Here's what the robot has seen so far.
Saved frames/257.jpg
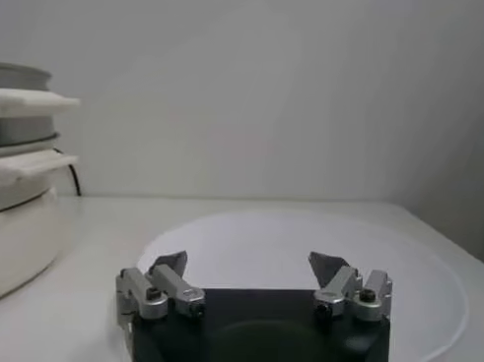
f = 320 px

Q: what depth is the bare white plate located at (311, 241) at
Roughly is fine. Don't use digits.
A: Four hundred forty millimetres
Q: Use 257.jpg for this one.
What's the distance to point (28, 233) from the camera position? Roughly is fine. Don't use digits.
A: Three hundred eighteen millimetres
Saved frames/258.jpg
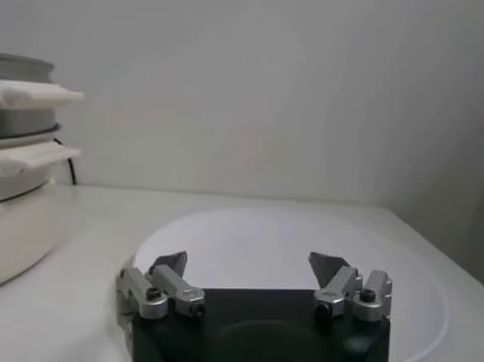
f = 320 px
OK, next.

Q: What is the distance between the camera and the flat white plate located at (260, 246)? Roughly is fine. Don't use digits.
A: Four hundred thirty-five millimetres
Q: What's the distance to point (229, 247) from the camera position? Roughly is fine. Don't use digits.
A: Four hundred nineteen millimetres
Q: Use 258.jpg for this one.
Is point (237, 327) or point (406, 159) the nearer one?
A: Point (237, 327)
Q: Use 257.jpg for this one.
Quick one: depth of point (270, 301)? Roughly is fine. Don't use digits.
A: One hundred fifty-five millimetres
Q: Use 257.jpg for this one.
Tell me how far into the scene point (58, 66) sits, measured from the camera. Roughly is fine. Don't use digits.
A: Five hundred ninety-six millimetres
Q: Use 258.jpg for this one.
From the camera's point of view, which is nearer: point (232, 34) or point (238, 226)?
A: Point (238, 226)
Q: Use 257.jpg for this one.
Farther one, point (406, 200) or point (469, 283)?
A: Point (406, 200)
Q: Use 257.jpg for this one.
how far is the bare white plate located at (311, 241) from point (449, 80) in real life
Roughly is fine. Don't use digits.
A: Three hundred ninety-six millimetres
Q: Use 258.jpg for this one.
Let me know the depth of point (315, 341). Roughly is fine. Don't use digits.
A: One hundred twenty-nine millimetres
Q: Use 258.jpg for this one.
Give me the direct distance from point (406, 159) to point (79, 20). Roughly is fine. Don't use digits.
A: Six hundred sixty-one millimetres
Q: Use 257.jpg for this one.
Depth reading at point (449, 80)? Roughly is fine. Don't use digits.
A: Five hundred seventy-one millimetres
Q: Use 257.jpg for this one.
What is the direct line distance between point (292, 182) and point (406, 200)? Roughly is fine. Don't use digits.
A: Two hundred twenty-four millimetres
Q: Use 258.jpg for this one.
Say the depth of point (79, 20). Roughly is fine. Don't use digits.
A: Five hundred seventy-six millimetres
